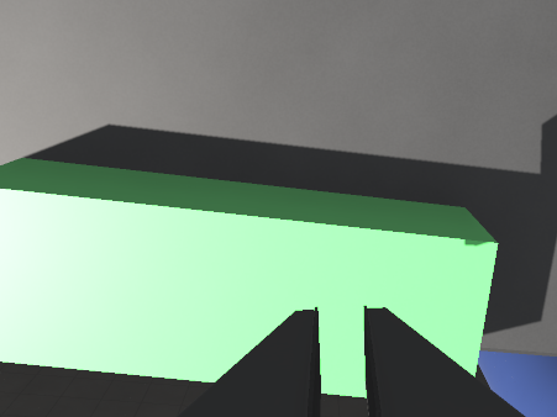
Operator: Say the depth of the block seen at column 200, row 270. No need to be exact.
Robot: around 17 centimetres
Operator: camera to the spot at pixel column 304, row 36 distance pls
No need to be exact.
Robot: around 19 centimetres
Operator: Which is nearest the camera out of the spot at pixel column 205, row 49 and the spot at pixel column 378, row 290?
Robot: the spot at pixel column 378, row 290
Operator: Report the point-to-point distance between the block seen at column 200, row 270 and the spot at pixel column 378, row 290. No need to be exact.
Robot: around 4 centimetres
